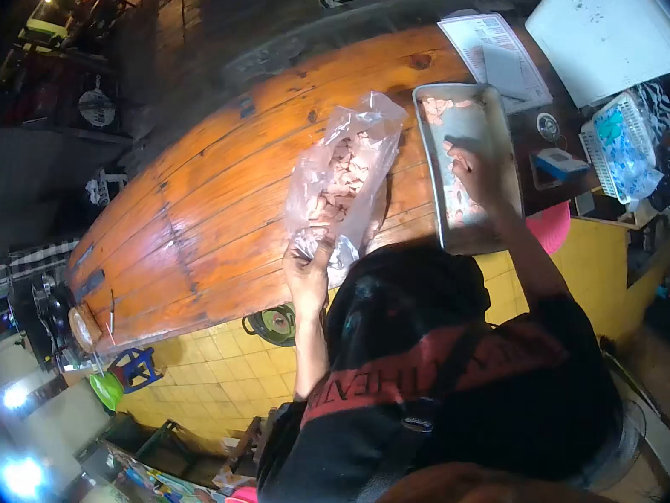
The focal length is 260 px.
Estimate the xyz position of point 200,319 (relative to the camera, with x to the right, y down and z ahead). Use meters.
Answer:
(-0.412, 0.207, 0.713)

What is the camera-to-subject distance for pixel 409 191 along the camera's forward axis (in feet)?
1.819

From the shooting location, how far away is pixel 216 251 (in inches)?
25.87

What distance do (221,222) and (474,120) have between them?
0.670m

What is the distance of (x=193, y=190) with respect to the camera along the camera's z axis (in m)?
0.634

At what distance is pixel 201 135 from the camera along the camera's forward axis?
60.6cm

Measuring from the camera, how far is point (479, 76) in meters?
0.456

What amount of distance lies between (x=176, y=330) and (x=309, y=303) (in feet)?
2.119

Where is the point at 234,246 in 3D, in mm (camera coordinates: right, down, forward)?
(-261, -13, 647)

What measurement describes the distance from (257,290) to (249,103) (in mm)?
481

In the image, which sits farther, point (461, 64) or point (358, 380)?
point (461, 64)

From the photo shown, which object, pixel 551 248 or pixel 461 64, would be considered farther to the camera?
pixel 551 248

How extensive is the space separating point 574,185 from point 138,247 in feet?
4.225

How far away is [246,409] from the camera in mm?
1665

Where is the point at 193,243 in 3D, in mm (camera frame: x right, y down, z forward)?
(-400, -23, 664)

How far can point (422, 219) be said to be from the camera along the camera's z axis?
565 mm

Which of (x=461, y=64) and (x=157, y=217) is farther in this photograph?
(x=157, y=217)

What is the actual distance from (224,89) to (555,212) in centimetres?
215.9

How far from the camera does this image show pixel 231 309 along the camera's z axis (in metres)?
0.681

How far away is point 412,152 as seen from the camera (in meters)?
0.536

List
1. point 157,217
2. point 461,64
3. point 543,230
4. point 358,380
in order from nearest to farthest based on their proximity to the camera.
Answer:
point 358,380
point 461,64
point 157,217
point 543,230

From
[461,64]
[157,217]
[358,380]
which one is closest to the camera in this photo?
[358,380]

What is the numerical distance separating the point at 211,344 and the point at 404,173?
1.716 meters
